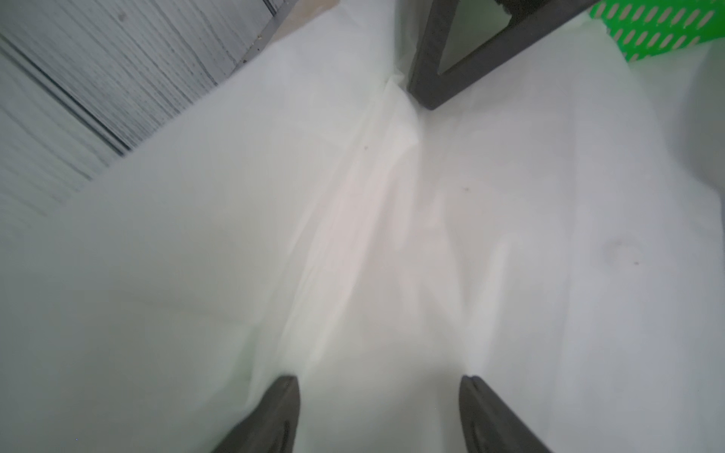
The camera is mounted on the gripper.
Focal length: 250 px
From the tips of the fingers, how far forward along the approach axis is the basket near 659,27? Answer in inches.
Still 5.7 in.
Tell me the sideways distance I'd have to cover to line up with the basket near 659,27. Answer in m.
Best guess: 0.188 m to the right.
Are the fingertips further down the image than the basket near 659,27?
Yes.
